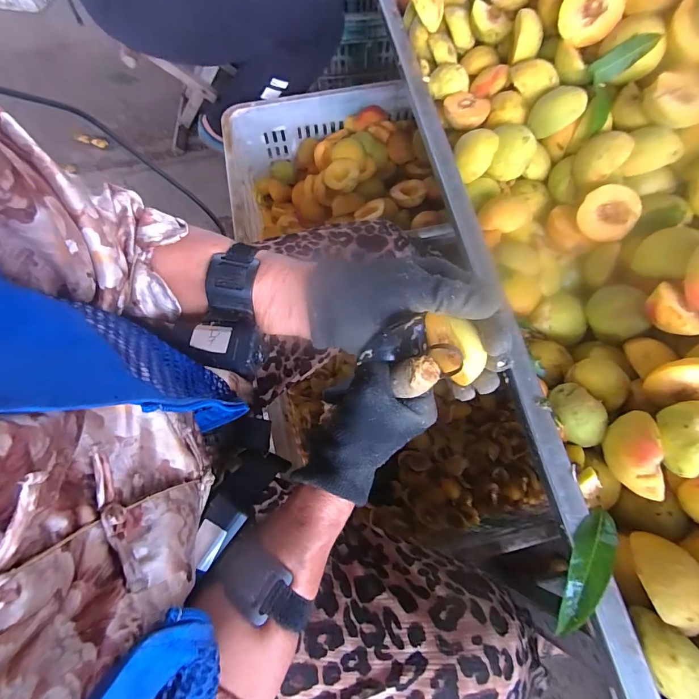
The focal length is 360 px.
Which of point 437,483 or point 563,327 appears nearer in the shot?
point 563,327

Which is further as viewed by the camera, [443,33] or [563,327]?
[443,33]

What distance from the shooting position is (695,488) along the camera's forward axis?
270mm

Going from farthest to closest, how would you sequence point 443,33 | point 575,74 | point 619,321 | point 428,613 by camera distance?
point 443,33 > point 575,74 > point 619,321 > point 428,613

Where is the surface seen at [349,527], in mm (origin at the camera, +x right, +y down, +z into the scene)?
(0, 167, 342)

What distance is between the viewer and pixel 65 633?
0.488 ft

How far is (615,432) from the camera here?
0.961 ft

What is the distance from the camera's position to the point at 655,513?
29.2cm

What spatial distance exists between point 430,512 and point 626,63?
576 millimetres

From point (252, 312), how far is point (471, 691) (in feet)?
1.022

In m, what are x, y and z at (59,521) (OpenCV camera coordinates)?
(-0.130, 0.078, 0.164)

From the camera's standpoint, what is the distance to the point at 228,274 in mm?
268

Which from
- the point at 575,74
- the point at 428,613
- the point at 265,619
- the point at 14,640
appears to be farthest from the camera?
the point at 575,74

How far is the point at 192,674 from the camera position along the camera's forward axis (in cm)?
19.0

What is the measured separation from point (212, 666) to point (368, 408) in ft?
0.555

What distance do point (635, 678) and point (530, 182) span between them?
451mm

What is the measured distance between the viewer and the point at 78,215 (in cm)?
22.2

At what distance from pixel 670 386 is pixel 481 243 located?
201 mm

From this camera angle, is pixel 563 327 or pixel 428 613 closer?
pixel 428 613

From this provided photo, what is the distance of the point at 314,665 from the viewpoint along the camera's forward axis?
266 millimetres

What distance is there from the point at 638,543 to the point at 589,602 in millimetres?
58

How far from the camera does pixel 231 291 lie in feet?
0.899

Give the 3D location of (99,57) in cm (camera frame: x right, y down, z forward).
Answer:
(-78.1, -91.3, 114.0)
